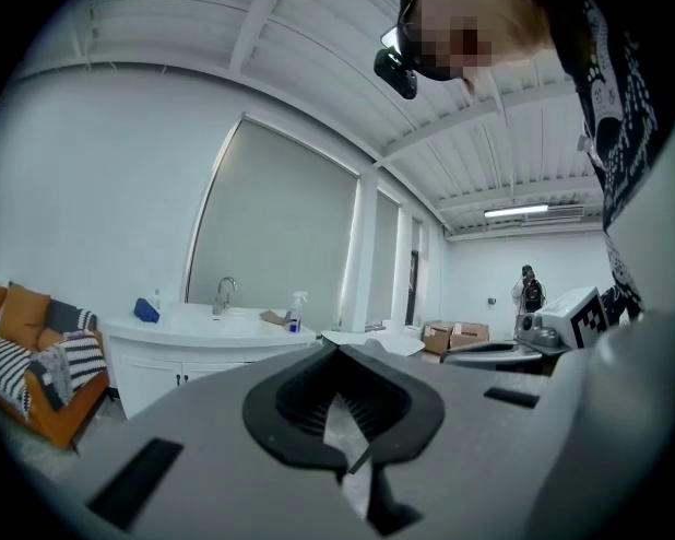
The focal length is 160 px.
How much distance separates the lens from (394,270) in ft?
8.704

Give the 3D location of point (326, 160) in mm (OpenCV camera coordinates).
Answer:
(-139, -1352, 1797)

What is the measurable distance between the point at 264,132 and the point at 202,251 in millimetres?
1333

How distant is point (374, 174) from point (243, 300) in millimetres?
2217

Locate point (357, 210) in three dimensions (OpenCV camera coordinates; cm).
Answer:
(26.4, -77.8, 206.6)

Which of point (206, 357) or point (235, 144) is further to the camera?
point (235, 144)

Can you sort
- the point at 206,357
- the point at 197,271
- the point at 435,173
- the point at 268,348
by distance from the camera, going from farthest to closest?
the point at 435,173
the point at 197,271
the point at 268,348
the point at 206,357

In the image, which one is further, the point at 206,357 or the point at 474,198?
the point at 474,198

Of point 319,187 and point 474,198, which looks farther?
point 474,198

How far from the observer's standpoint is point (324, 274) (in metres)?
1.786

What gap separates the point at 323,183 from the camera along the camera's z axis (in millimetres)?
1780

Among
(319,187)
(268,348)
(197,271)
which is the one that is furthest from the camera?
(319,187)

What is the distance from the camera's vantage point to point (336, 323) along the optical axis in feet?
6.207

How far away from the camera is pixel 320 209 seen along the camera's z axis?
1.748 metres

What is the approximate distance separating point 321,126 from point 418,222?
2.657 metres

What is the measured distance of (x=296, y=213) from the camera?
156.8 centimetres

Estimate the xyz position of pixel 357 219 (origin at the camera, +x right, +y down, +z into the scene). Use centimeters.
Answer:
(25.8, -64.9, 203.8)

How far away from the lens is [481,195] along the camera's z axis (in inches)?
91.36

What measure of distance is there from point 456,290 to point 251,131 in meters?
4.791

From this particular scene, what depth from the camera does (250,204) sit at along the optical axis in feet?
4.207

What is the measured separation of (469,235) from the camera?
11.185 ft

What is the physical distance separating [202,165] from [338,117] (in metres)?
1.488

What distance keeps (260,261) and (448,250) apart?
435.8cm
